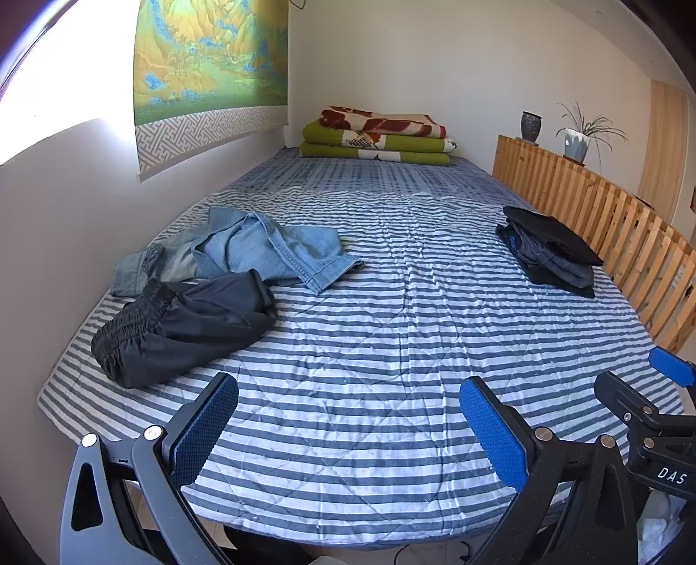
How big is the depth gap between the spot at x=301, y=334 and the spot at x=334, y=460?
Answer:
Approx. 6.2 inches
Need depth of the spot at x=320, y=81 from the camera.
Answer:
Approx. 63.8 inches
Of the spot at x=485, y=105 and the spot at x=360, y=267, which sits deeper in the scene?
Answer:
The spot at x=485, y=105
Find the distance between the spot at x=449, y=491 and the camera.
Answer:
Approx. 9.1 inches
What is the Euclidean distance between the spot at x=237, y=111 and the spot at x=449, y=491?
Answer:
Approx. 60.7 inches
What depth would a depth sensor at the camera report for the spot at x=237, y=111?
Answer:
Approx. 40.5 inches
